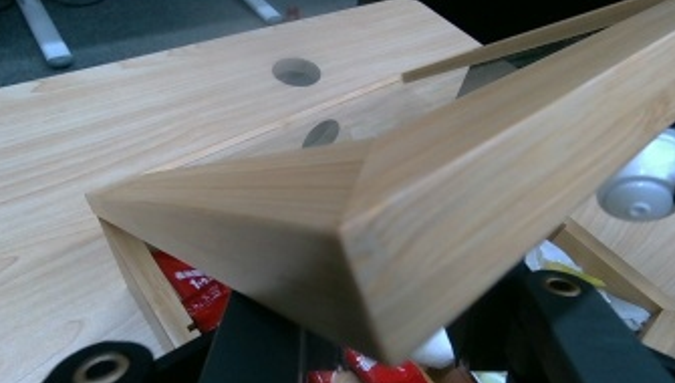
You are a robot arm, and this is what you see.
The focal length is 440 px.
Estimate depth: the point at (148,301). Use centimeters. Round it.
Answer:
20 centimeters
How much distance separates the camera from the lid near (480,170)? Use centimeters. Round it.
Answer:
5 centimeters
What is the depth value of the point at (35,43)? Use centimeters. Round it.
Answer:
147 centimeters
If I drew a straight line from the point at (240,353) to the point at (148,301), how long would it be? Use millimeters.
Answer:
155 millimeters
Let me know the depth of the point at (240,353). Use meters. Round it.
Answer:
0.06 meters
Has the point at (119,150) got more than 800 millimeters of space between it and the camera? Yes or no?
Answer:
no
